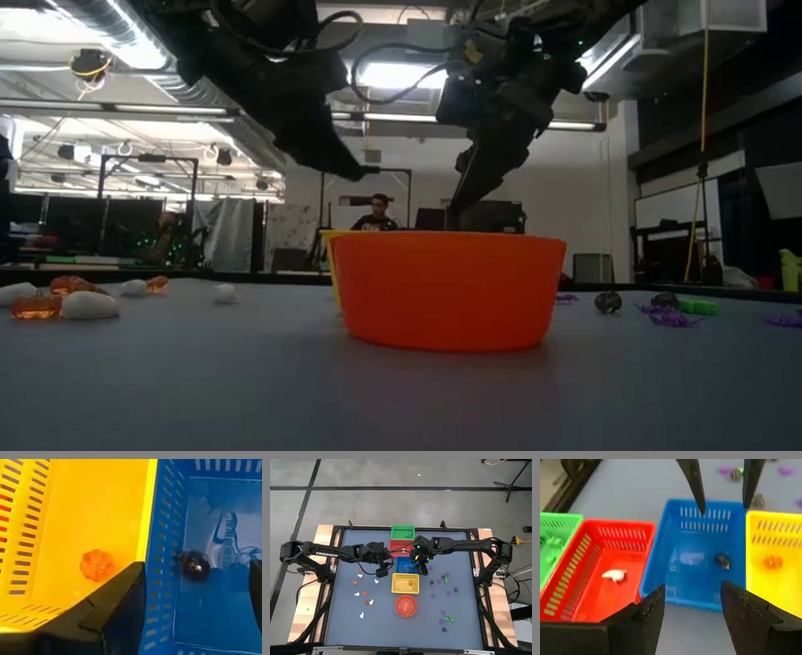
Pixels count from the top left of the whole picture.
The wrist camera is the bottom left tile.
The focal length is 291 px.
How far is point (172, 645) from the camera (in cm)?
19.1
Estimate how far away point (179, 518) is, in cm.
20.1
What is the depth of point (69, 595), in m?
0.214
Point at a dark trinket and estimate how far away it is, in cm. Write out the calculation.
Pixel: (196, 564)
Edges: (181, 566), (210, 566)
Size in the image = 210 - 181 = 29 px
Real size: about 1.9 cm
Depth = focal length * real size / size in the image = 291 * 1.9 / 29 = 19.1 cm
